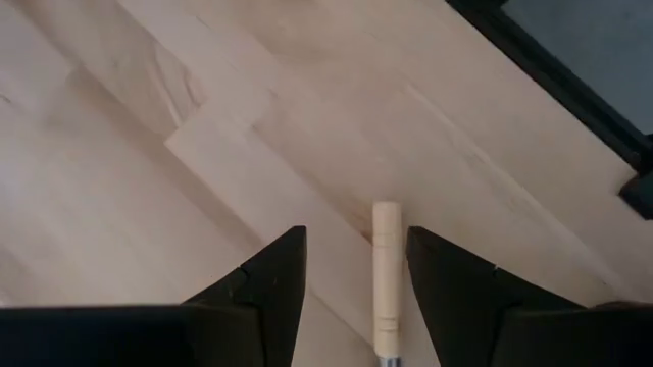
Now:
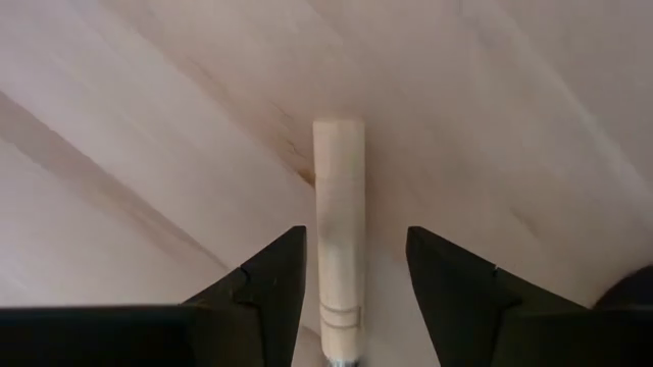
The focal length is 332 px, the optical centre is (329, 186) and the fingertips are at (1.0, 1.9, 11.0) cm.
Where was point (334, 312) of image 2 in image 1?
[383, 320]
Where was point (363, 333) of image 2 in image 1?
[401, 338]
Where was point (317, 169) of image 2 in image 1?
[374, 230]
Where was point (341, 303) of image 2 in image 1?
[387, 312]
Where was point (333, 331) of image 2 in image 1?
[382, 334]
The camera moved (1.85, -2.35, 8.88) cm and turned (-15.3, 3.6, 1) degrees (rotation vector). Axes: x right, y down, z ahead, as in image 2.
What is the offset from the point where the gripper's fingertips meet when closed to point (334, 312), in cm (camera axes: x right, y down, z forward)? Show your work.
Match in image 1: (383, 320)
Lens distortion: small
With the camera's turn undone = (383, 320) rotated by (15.3, -3.6, -1) degrees = (360, 224)
Parallax in y = 224 - 312 = -88 px
Pixels from centre = 224 - 186 = 38 px
Depth = (focal length * move down - pixels from centre * move ahead) / parallax = (332 * (-2.35) - 38 * 8.88) / (-88) = (-780.2 - 337.44) / (-88) = -1117.64 / (-88) = 12.7 cm
Right of the camera = (x - centre x) * depth / focal length = (334 - 329) * 12.7 / 332 = 0.2 cm
Down from the camera = (y - centre y) * depth / focal length = (312 - 186) * 12.7 / 332 = 4.8 cm
From the fingertips = (right, down, depth) - fingertips = (0.2, 4.8, 12.7) - (1.0, 1.9, 11.0) = (-0.8, 2.9, 1.7) cm
If I closed now, would that point be between the fingertips? no
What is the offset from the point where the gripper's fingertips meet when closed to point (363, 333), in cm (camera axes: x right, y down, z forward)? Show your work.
Match in image 1: (401, 338)
Lens distortion: small
With the camera's turn undone = (401, 338) rotated by (15.3, -3.6, -1) degrees = (376, 238)
Parallax in y = 238 - 333 = -95 px
Pixels from centre = 238 - 186 = 52 px
Depth = (focal length * move down - pixels from centre * move ahead) / parallax = (332 * (-2.35) - 52 * 8.88) / (-95) = (-780.2 - 461.76) / (-95) = -1241.96 / (-95) = 13.1 cm
Right of the camera = (x - centre x) * depth / focal length = (363 - 329) * 13.1 / 332 = 1.3 cm
Down from the camera = (y - centre y) * depth / focal length = (333 - 186) * 13.1 / 332 = 5.8 cm
From the fingertips = (right, down, depth) - fingertips = (1.3, 5.8, 13.1) - (1.0, 1.9, 11.0) = (0.3, 3.9, 2.1) cm
If I closed now, would that point be between the fingertips? no
